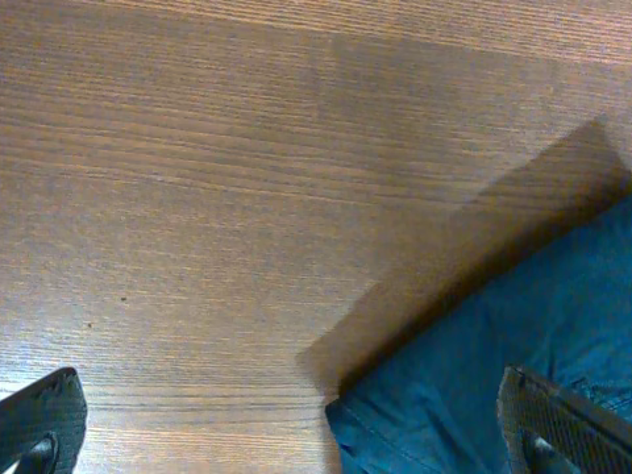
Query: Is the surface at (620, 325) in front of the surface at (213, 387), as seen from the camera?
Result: yes
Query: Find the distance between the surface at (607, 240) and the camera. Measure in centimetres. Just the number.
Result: 26.5
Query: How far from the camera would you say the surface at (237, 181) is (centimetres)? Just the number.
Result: 27.7
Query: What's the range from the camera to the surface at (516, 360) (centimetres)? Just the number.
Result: 27.0
